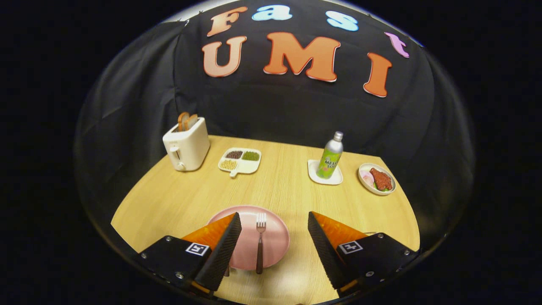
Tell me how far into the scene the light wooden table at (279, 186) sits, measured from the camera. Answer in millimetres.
Looks like 451 mm.
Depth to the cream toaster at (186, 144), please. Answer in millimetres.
I'd estimate 402 mm.
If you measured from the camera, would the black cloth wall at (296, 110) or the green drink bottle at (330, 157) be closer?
The nearer one is the green drink bottle.
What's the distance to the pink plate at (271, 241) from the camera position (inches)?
The pink plate at (271, 241) sits about 10.7 in away.
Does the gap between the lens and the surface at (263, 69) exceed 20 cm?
yes
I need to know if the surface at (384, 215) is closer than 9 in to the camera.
no
